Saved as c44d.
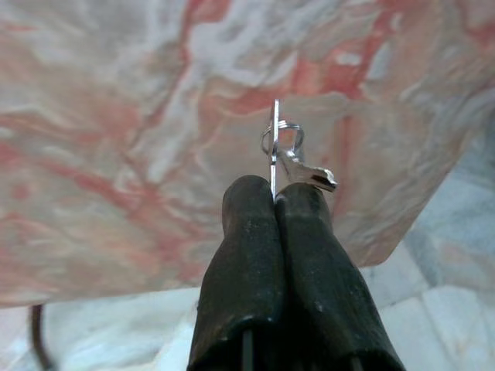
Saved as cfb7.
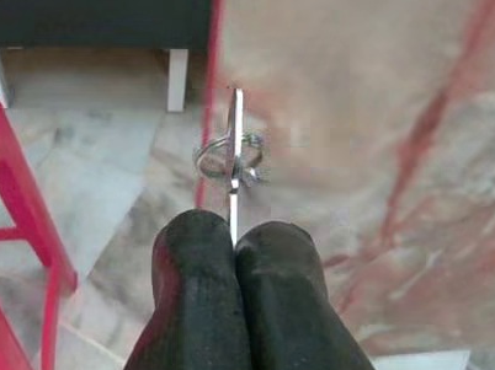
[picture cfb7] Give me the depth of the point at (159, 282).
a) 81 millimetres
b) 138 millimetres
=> a
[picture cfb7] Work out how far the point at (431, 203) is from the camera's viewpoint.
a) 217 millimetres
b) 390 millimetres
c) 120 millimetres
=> b
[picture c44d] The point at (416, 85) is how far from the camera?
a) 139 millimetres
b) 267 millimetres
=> b
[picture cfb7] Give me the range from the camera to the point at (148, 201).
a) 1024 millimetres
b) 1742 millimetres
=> a
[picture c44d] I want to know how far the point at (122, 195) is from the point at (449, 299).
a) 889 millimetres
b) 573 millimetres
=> a
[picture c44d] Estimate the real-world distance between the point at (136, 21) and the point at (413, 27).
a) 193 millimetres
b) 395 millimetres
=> a
